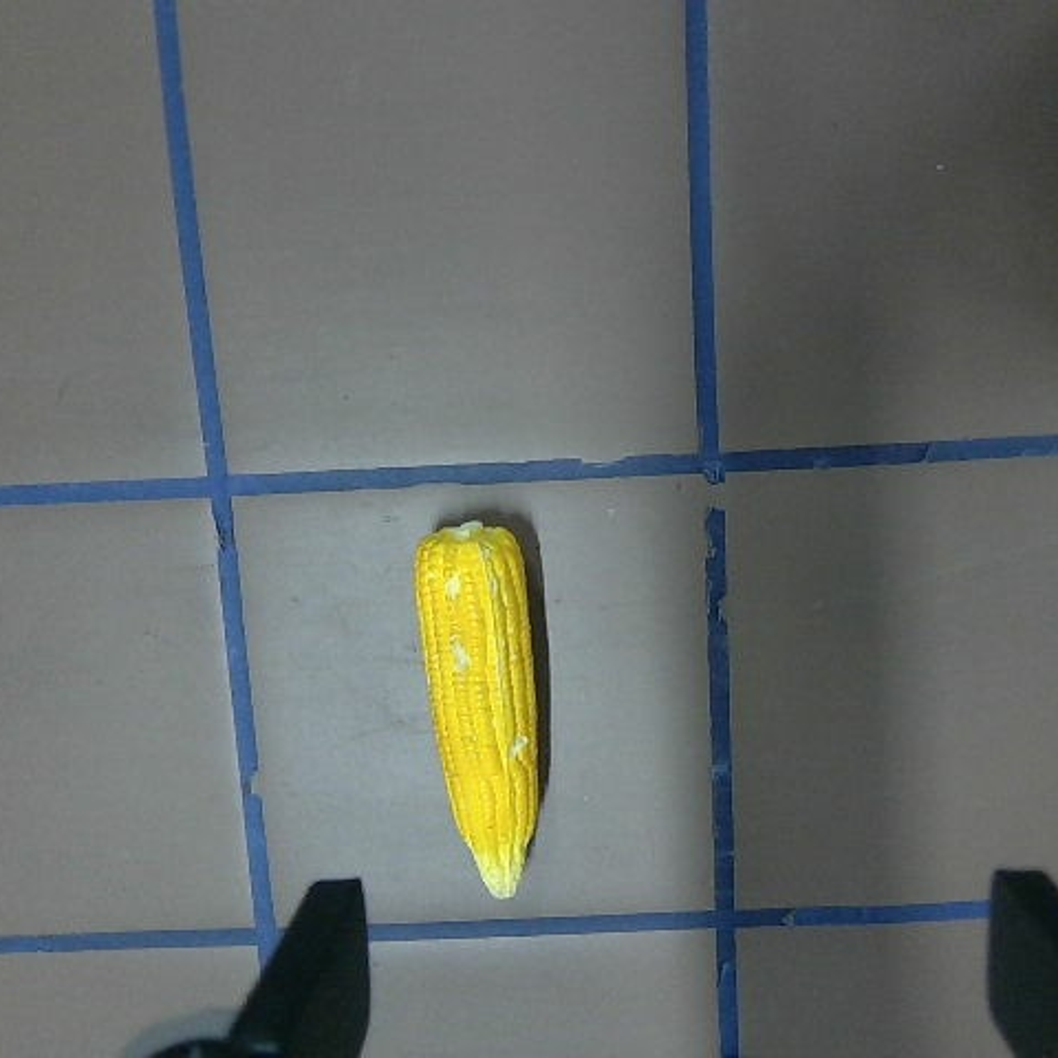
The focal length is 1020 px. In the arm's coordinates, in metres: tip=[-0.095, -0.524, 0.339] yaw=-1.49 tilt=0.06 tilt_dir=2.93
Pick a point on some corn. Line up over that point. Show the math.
Corn: at (474, 616)
Where the gripper would land: (627, 538)
Offset right in the image ≈ -0.069 m
Offset up in the image ≈ -0.026 m
Image right, in the arm's axes = (cos(yaw), sin(yaw)) = (cos(-1.49), sin(-1.49)) = (0.081, -0.997)
Image up, in the arm's axes = (-sin(yaw), cos(yaw)) = (0.997, 0.081)
Move = offset right × image right + offset up × image up = -0.069 × (0.081, -0.997) + (-0.026) × (0.997, 0.081) = (-0.032, 0.067) m
Target = tip + move = (-0.095, -0.524) + (-0.032, 0.067) = (-0.127, -0.457) m
Length of the move = √((-0.032)² + 0.067²) = 0.074 m
Lined up already (within 0.02 m)? 0.074 ≥ 0.02, so no
